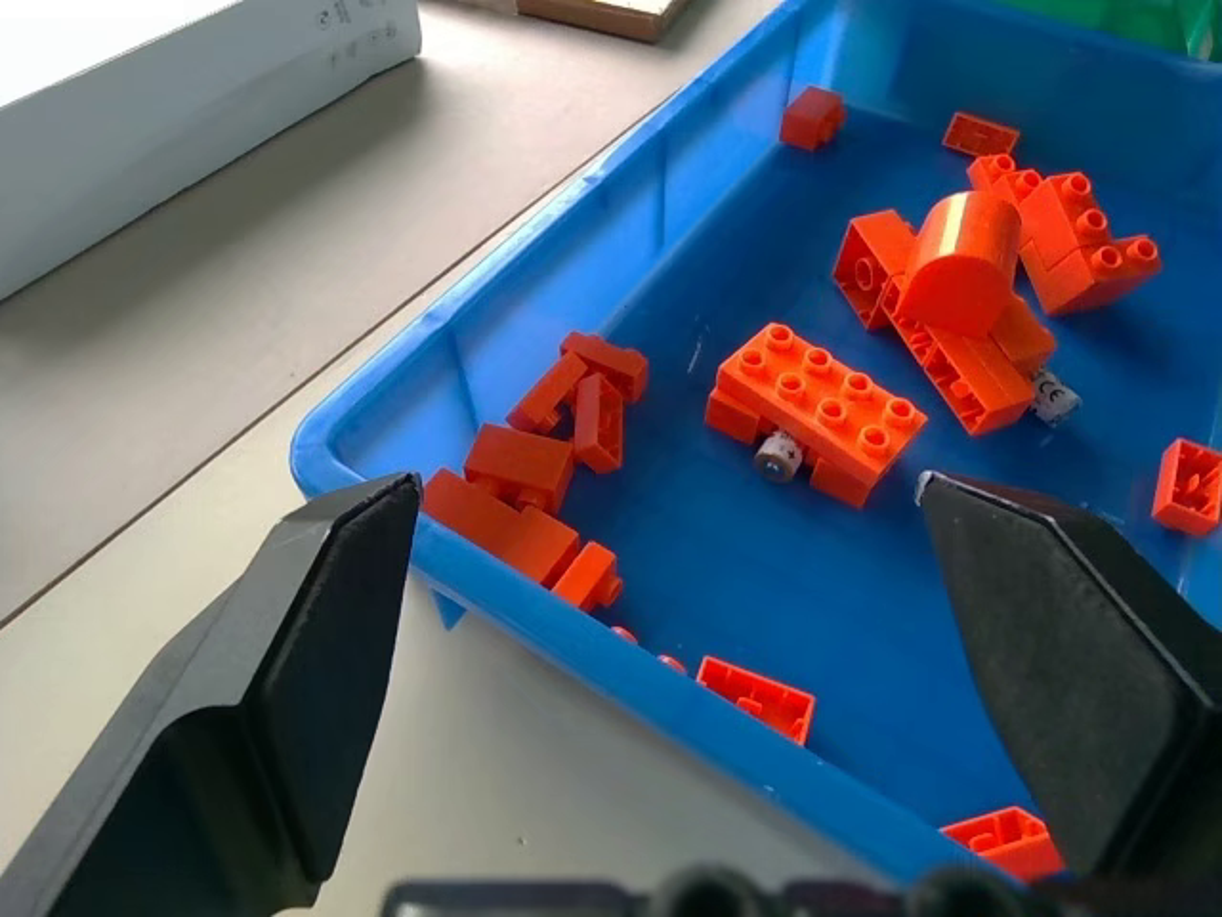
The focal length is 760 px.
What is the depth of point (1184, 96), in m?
0.295
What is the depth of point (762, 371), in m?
0.227
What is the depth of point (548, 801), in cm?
17.9
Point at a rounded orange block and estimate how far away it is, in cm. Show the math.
Location: (965, 253)
Endpoints: (914, 247), (1012, 273)
Apparent size = sqrt((1012 - 914)^2 + (273 - 247)^2) = 101 px
Physical size: about 2.9 cm
Distance from the camera = focal length * physical size / apparent size = 760 * 2.9 / 101 = 21.8 cm
